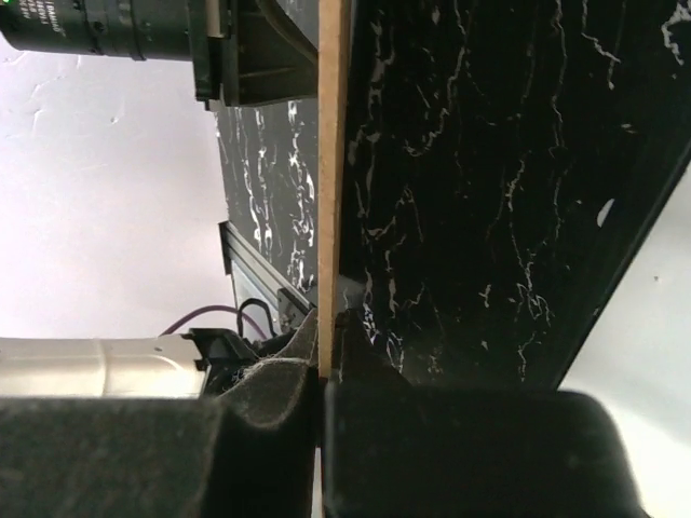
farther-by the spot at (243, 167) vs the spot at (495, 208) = 342 millimetres
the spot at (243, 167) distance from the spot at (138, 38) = 317 millimetres
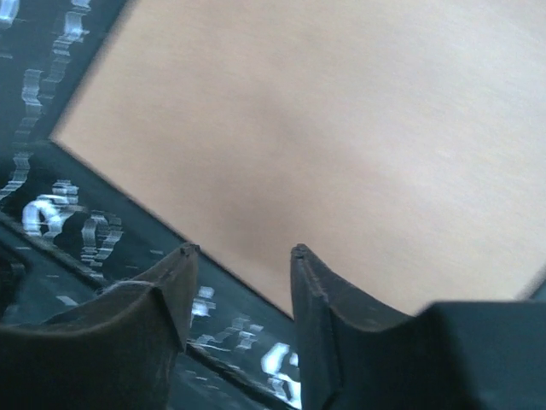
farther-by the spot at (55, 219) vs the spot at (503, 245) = 39 millimetres
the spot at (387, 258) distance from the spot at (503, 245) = 69 millimetres
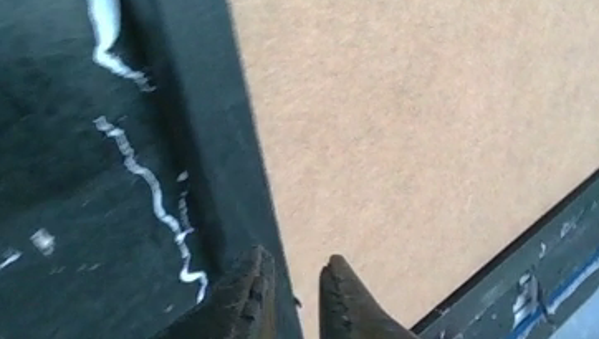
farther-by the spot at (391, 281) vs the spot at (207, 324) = 164 millimetres
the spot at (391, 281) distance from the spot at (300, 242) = 66 millimetres
